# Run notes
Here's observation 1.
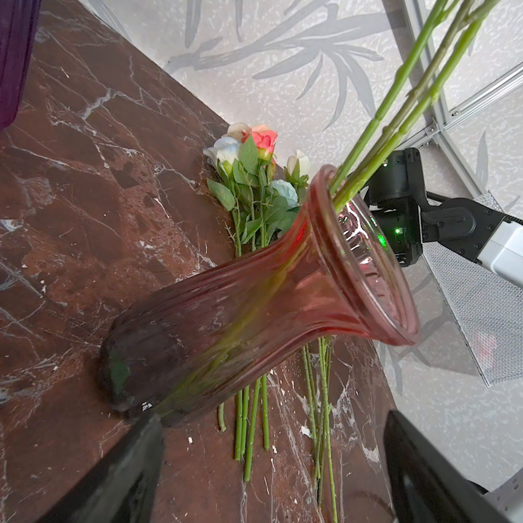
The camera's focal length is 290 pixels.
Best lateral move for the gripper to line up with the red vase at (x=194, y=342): left.
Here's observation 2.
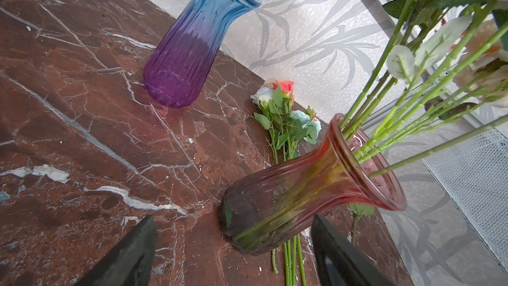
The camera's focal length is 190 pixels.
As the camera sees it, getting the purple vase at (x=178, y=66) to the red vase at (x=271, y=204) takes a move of 13.4 cm to the right, 17.6 cm down and 6.5 cm back.
